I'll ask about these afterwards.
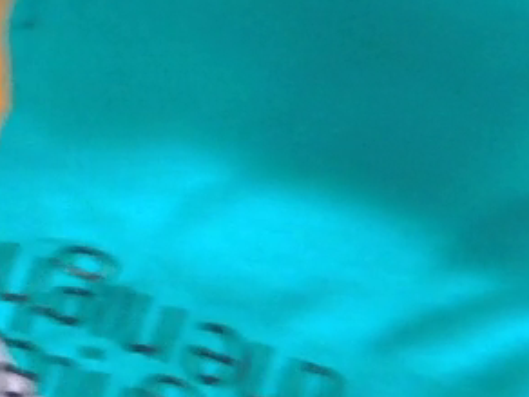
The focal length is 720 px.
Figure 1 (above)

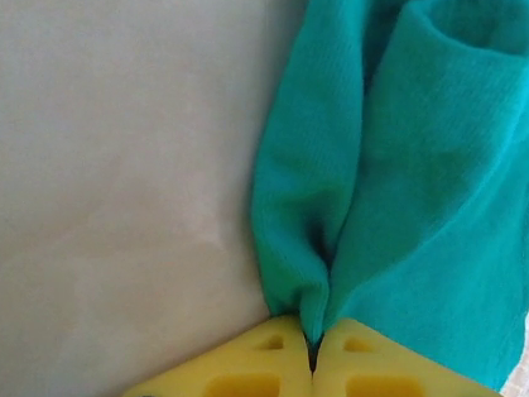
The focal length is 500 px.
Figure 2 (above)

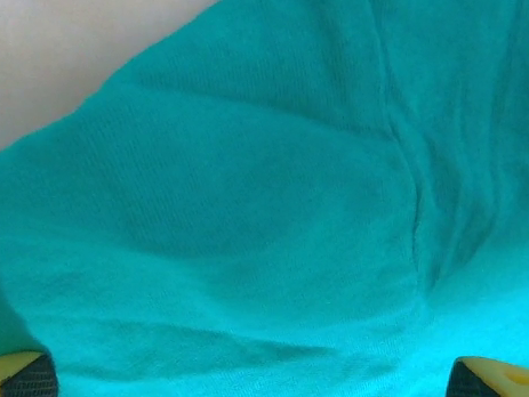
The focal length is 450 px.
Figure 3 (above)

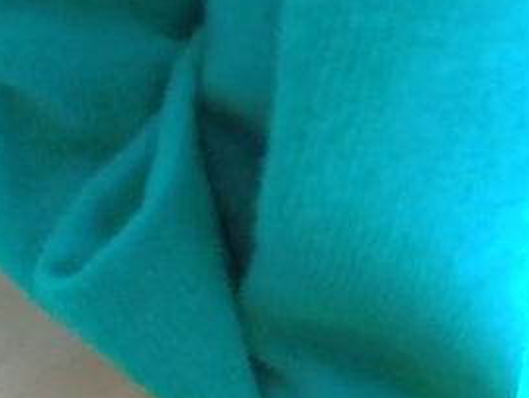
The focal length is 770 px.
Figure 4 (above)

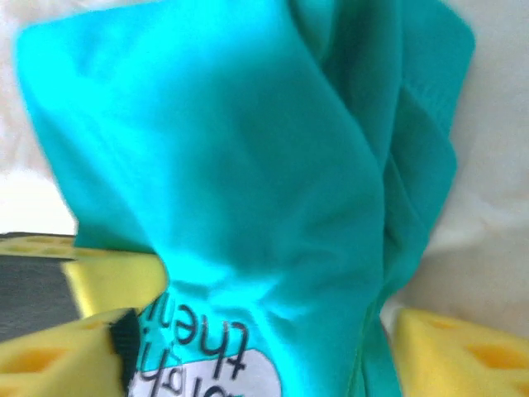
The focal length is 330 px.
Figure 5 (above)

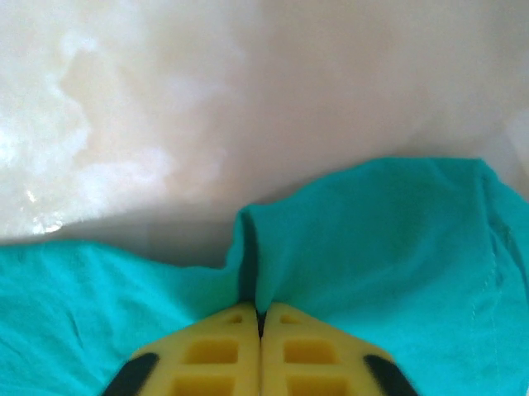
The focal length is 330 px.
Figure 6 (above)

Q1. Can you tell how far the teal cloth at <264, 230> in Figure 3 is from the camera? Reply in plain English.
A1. By my estimate, the teal cloth at <264, 230> in Figure 3 is 9.1 cm from the camera.

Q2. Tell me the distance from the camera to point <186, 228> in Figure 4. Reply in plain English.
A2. Point <186, 228> in Figure 4 lies at roughly 6.8 cm from the camera.

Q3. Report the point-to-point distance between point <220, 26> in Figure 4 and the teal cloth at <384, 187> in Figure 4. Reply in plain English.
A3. The actual distance between point <220, 26> in Figure 4 and the teal cloth at <384, 187> in Figure 4 is close to 2.0 cm.

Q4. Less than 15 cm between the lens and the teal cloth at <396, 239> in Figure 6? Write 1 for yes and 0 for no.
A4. 1

